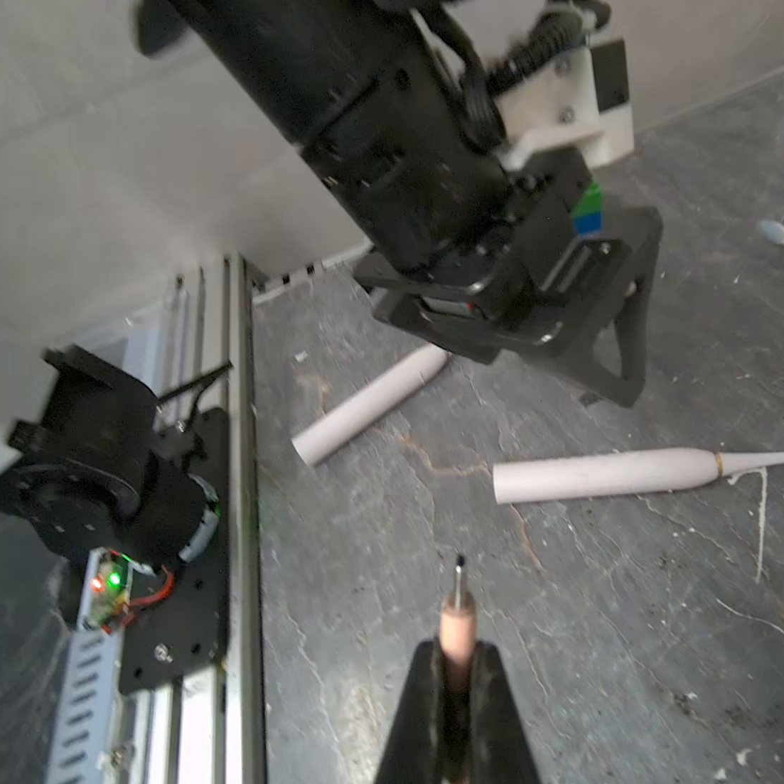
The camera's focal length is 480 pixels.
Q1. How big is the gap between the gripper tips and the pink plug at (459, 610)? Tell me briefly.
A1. 1.8cm in a straight line.

